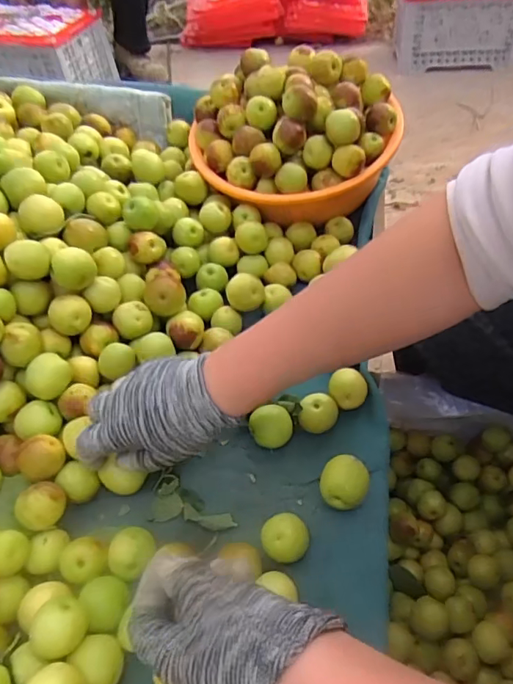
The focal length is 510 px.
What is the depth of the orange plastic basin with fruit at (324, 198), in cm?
63.5
